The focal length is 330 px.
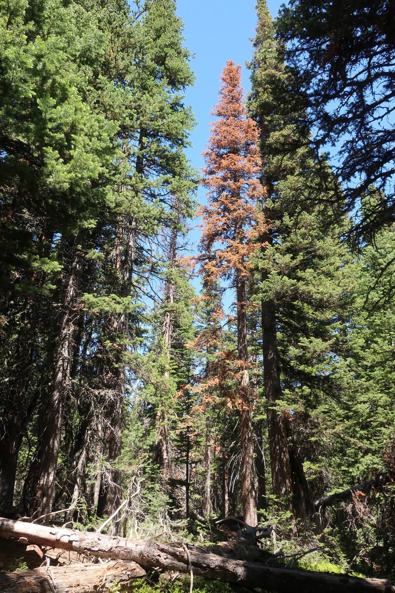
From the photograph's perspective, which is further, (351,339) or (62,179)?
(351,339)

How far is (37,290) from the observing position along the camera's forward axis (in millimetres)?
7062

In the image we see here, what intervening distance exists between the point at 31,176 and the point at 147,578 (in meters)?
7.44

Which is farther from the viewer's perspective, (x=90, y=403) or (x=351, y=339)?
(x=351, y=339)

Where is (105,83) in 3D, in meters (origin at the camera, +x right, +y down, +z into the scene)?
(-2.81, -6.47, 10.18)

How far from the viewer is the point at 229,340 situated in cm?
2120

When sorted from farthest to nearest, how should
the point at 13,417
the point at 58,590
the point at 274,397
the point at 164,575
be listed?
1. the point at 274,397
2. the point at 13,417
3. the point at 164,575
4. the point at 58,590

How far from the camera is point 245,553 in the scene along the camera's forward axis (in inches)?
199

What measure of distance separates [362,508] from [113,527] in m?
6.38

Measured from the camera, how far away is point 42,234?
29.2 ft

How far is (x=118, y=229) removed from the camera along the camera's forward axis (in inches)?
464

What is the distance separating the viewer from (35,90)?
745cm

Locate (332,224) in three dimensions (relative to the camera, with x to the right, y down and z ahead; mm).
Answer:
(2413, -1294, 5996)

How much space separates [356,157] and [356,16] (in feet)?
6.55

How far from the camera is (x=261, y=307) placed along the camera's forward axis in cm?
1340

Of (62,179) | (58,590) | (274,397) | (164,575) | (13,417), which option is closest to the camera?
(58,590)

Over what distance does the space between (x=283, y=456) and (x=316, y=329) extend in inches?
165

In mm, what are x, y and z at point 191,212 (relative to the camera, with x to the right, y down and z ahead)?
(-215, -3047, 12219)

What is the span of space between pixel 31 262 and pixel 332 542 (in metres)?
10.0

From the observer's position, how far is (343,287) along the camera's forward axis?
34.8 feet

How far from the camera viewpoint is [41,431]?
8.96 metres

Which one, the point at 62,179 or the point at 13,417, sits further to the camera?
the point at 13,417

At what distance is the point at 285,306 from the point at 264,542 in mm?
7036
